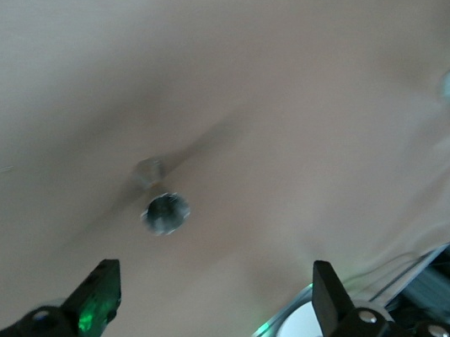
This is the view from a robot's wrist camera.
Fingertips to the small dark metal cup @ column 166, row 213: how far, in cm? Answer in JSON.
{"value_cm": 20.8}

